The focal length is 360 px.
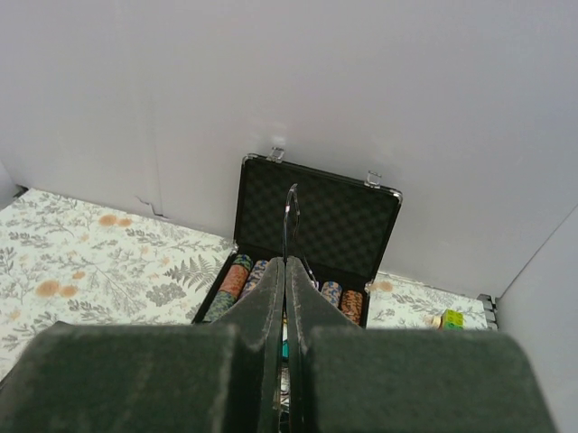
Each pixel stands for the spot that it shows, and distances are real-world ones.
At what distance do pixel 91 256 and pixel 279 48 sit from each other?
0.561 meters

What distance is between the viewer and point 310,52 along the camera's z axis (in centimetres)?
55.0

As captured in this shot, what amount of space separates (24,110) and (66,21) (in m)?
0.249

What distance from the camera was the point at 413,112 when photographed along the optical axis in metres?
0.572

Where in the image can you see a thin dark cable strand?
(288, 209)

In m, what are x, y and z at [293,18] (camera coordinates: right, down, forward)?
(0.005, -0.301, 0.525)

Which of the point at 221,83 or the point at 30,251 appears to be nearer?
the point at 221,83

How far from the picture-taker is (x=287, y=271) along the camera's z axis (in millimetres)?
122

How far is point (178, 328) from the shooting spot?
3.5 centimetres

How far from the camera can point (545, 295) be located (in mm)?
633

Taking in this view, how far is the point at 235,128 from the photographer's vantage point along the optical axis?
2.167 feet

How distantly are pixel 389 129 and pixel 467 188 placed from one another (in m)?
0.181

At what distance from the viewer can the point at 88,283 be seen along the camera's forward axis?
0.690 m

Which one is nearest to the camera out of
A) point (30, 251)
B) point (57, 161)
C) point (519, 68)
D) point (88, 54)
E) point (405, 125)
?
point (519, 68)

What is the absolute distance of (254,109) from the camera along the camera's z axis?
0.629 meters

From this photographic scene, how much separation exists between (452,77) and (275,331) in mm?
567

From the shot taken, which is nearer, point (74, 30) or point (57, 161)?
point (74, 30)

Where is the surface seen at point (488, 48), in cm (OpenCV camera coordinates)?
(28.0, -24.3, 49.4)
